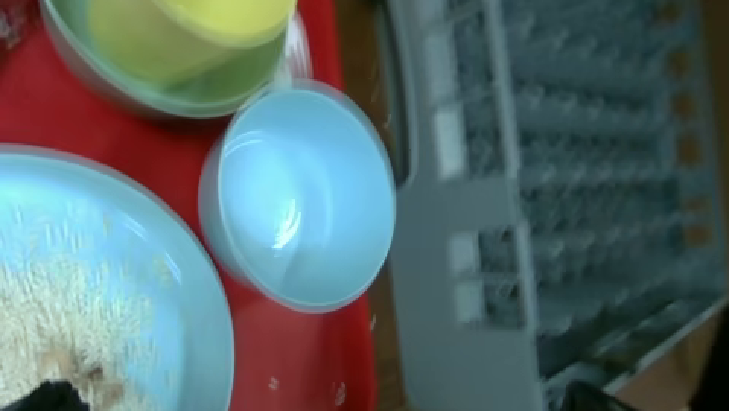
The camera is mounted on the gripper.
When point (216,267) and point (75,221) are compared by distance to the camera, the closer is point (75,221).
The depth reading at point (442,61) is 13.2 inches.
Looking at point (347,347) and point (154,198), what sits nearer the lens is point (154,198).
